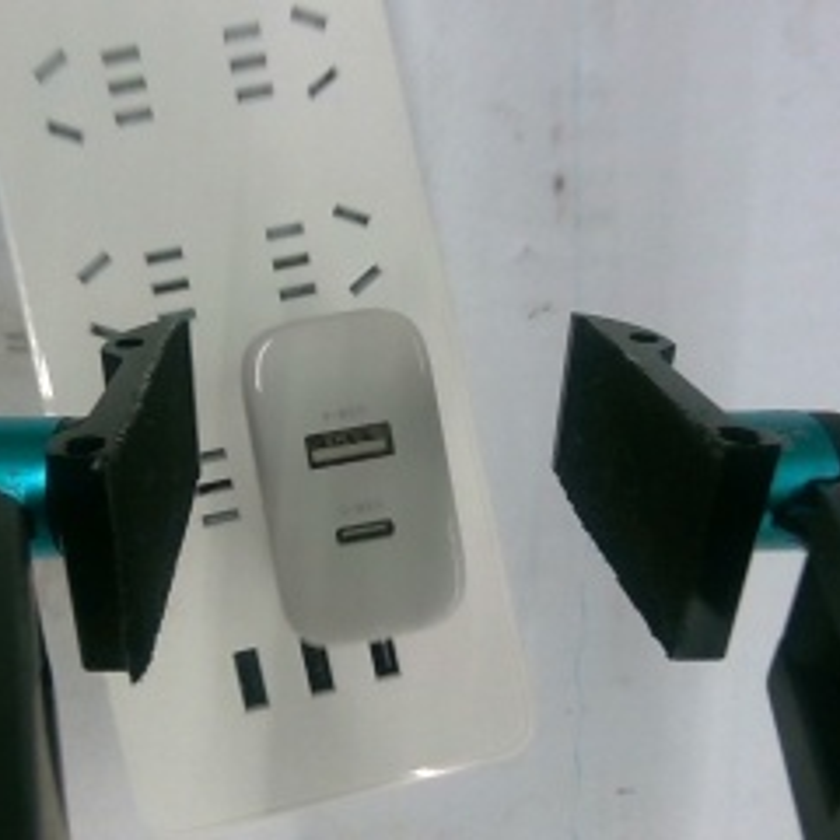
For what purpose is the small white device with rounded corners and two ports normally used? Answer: It is normally used to charge electronic devices through a USB cable.
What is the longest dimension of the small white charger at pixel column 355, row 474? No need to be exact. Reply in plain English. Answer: The true length of the small white charger at pixel column 355, row 474, not its pixel size, is 7 centimetres.
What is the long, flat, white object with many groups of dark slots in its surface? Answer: It is a power strip with multiple sockets.
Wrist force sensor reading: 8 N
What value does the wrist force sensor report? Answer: 8 N
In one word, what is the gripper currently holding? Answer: Nothing
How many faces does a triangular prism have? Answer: A triangular prism has five faces.
